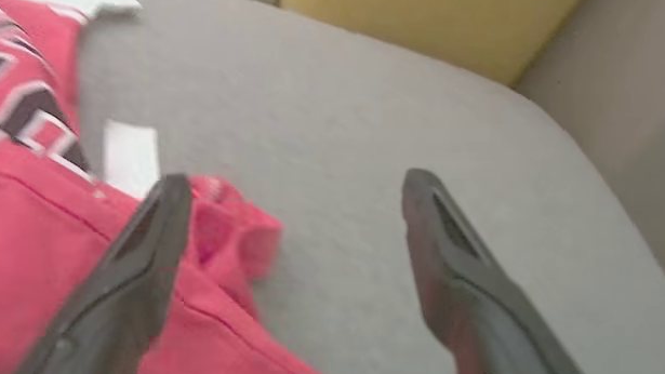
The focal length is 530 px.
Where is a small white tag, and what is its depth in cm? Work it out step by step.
Location: (131, 142)
Endpoints: (104, 159), (158, 159)
Size in pixels = 158 - 104 = 54 px
Real size ≈ 2.6 cm
Distance = focal length × real size / size in pixels = 530 × 2.6 / 54 = 25.5 cm
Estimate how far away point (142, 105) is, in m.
0.301
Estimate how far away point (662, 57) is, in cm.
52.3
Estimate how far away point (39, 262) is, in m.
0.161
